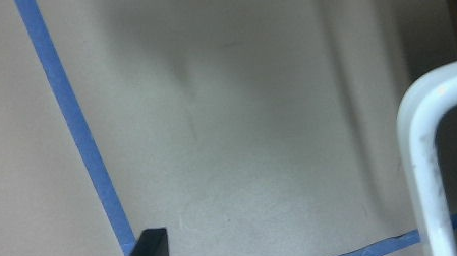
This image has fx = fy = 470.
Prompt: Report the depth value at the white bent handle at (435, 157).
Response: 139 millimeters

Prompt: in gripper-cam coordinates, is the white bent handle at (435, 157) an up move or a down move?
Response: up

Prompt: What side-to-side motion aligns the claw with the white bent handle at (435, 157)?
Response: 35 millimeters to the right

